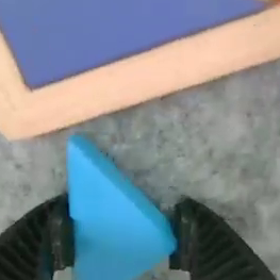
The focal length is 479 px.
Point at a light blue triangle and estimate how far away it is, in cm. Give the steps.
Pixel: (114, 236)
Edge pixels: (73, 222), (165, 216)
Size in the image = √((165 − 73)² + (222 − 216)²) = 92 px
Physical size ≈ 2.2 cm
Distance = focal length × physical size ÷ size in the image = 479 × 2.2 ÷ 92 = 11.5 cm
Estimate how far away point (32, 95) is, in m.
0.10
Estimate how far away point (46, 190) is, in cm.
11.9
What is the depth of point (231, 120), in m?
0.11
